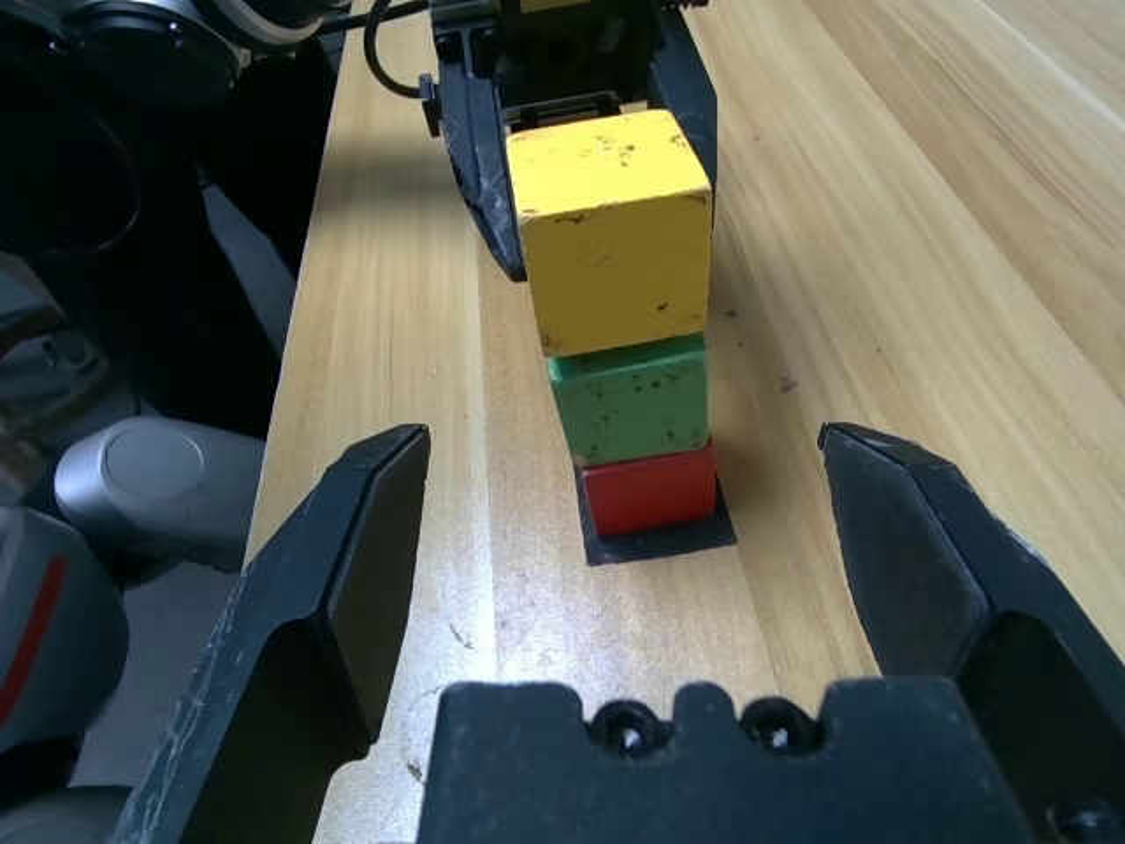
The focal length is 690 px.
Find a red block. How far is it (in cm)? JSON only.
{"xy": [651, 491], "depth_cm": 21.2}
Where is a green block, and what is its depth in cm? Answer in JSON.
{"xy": [633, 401], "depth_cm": 18.0}
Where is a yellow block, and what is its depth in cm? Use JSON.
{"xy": [614, 240], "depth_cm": 14.5}
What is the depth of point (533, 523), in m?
0.24
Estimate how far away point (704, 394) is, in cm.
18.1
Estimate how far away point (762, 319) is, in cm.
27.8
